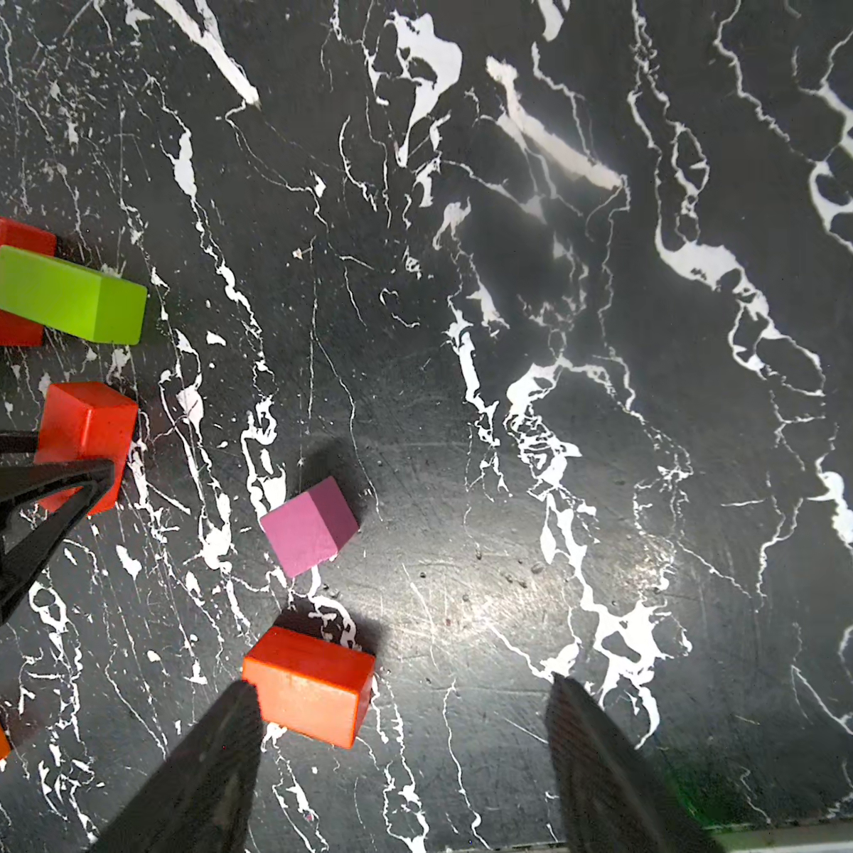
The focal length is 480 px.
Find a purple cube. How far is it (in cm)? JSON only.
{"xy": [308, 524], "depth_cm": 21.3}
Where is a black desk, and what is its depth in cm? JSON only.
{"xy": [704, 370], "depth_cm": 19.8}
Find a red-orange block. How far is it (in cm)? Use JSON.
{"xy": [308, 684], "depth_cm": 22.3}
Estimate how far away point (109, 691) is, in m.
0.290
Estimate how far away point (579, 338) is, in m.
0.207
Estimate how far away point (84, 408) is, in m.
0.231
